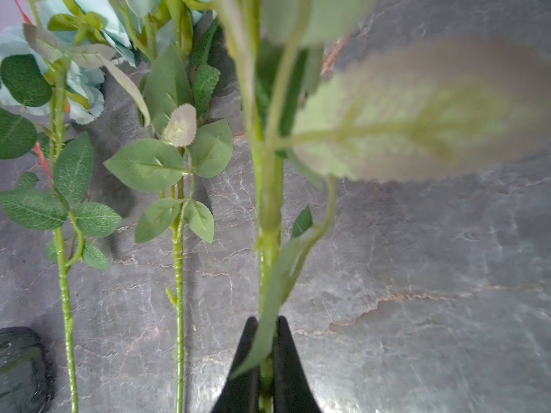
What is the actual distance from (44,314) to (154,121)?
25.9 cm

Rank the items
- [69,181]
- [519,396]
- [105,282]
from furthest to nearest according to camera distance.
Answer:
1. [105,282]
2. [69,181]
3. [519,396]

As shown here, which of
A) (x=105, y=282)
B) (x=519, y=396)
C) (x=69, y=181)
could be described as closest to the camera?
(x=519, y=396)

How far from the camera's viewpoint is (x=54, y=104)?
17.7 centimetres

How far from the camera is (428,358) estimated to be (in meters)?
0.121

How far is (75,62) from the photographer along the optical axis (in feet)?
0.534

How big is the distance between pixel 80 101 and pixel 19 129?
5.9 centimetres

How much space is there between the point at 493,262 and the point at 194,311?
17.5 centimetres

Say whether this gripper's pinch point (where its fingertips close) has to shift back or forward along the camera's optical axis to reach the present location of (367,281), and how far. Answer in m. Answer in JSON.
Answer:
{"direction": "forward", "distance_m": 0.034}

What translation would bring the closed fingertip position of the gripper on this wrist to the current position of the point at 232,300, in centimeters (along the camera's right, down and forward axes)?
(-2.5, 1.1, 6.2)

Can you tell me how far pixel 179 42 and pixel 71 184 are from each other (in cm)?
12.9

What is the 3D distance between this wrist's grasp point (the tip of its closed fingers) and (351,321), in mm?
61

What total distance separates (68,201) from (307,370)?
20.7cm

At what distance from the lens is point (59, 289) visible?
226mm

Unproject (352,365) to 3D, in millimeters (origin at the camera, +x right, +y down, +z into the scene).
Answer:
(42, 82, 132)

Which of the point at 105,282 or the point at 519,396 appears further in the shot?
the point at 105,282

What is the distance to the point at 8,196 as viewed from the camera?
156mm

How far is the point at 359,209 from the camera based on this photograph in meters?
0.132

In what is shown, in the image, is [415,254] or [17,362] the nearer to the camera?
[415,254]

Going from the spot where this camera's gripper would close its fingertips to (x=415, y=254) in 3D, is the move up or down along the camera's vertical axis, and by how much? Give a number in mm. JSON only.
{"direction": "up", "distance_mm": 26}

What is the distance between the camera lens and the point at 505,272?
111 mm

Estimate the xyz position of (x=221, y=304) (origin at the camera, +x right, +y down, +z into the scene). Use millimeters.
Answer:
(-38, 64, 161)

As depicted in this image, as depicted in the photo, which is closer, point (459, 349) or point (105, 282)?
point (459, 349)

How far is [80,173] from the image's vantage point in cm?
16.7

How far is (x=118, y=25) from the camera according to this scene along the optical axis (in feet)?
0.529

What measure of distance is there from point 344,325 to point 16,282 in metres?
0.366

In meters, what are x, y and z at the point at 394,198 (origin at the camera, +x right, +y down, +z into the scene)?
(0.062, -0.004, 0.126)
